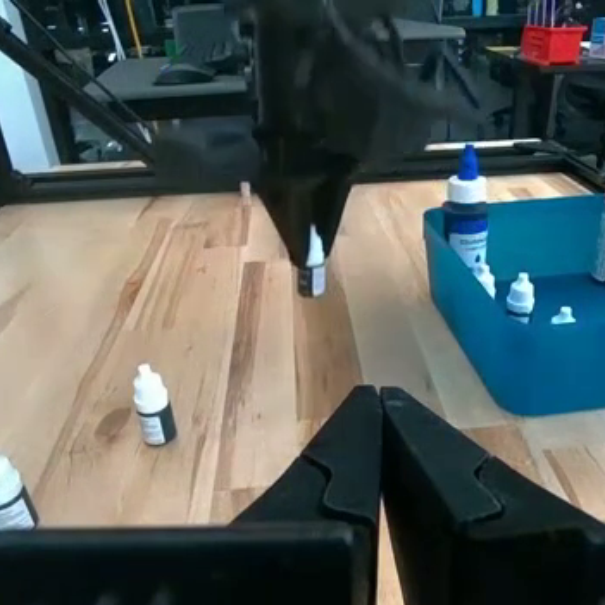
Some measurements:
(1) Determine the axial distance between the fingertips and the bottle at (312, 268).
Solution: It's 0.268 m.
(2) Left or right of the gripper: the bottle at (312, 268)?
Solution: The bottle at (312, 268)? left.
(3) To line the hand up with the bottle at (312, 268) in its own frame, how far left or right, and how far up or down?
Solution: The gripper should go 0.017 m to the left and 0.048 m down.
